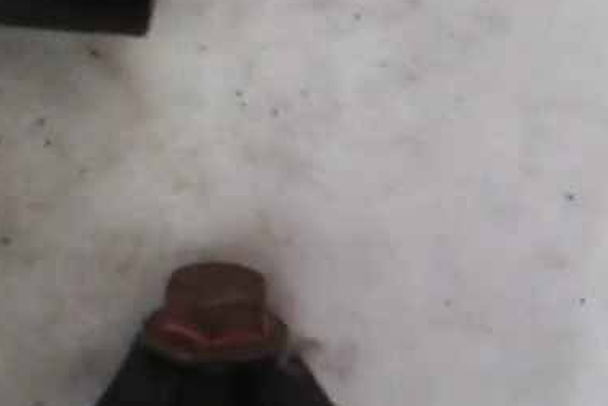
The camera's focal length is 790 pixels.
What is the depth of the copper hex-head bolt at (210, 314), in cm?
11.0
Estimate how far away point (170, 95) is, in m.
0.117
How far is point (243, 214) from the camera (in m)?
0.121
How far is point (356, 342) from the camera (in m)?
0.127
